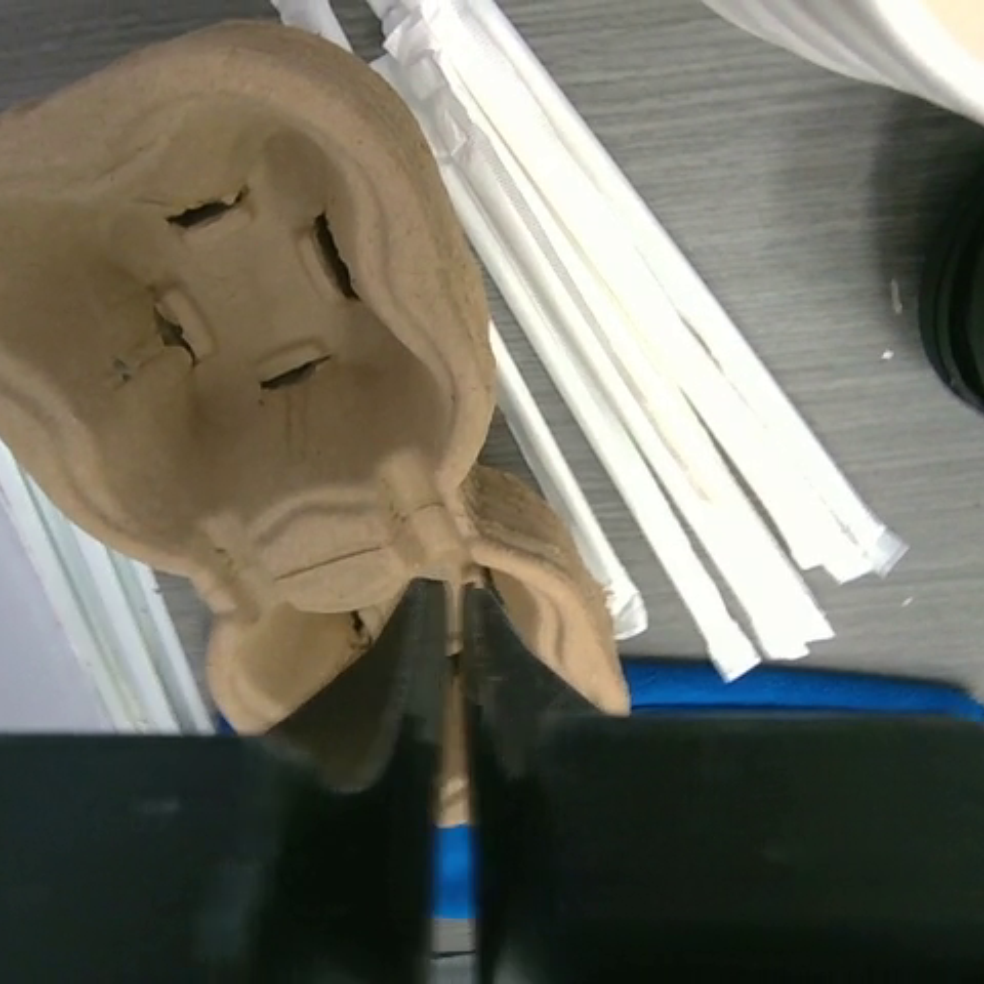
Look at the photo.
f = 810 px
Operator: How far apart sideways are the gripper tips and the brown pulp cup carrier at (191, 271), and in what direction?
(A) left 6.1 centimeters
(B) right 6.1 centimeters
Robot: A
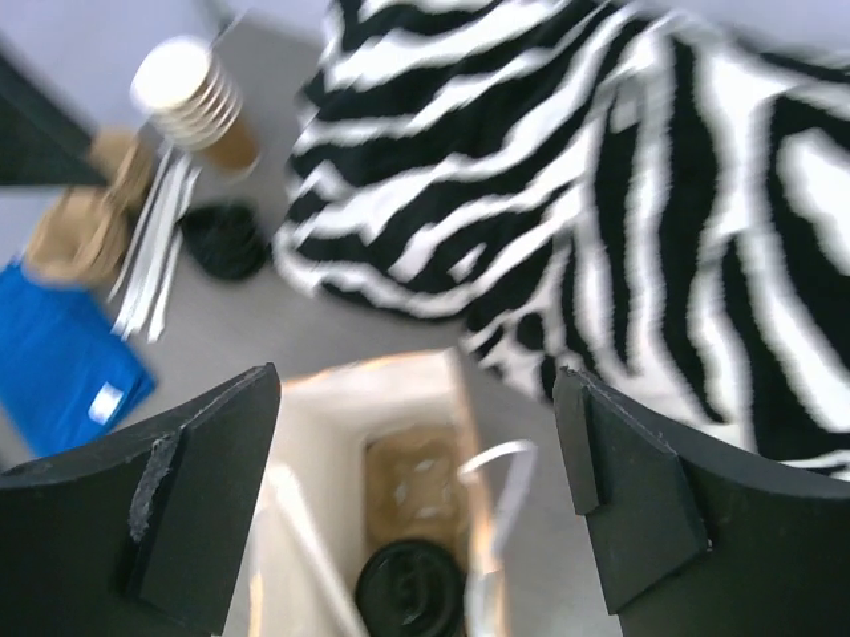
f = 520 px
Operator: How far apart sideways are the gripper tips and the bag at (314, 538), and in what direction?
(A) left 6.3 centimeters
(B) right 6.3 centimeters
Robot: A
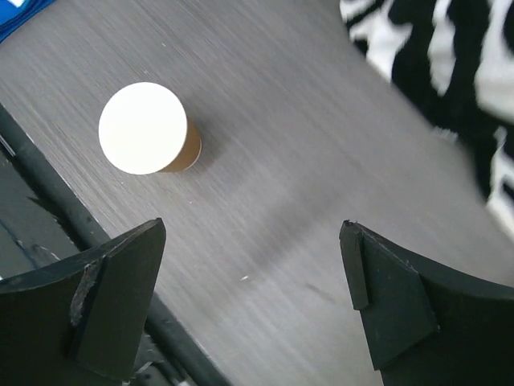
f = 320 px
Operator: How far apart sideways are the gripper tips and the zebra cushion at (445, 51), and in what direction?
(A) right 17.5 centimeters
(B) left 17.5 centimeters
Robot: A
